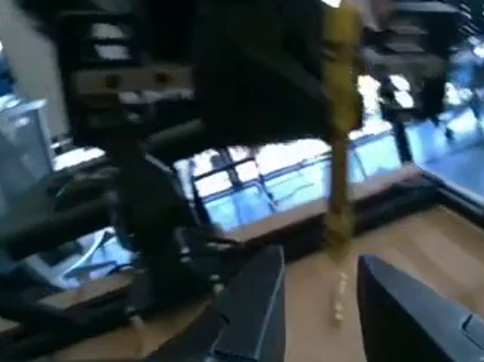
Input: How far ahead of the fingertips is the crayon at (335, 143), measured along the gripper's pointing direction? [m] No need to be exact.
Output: 0.05
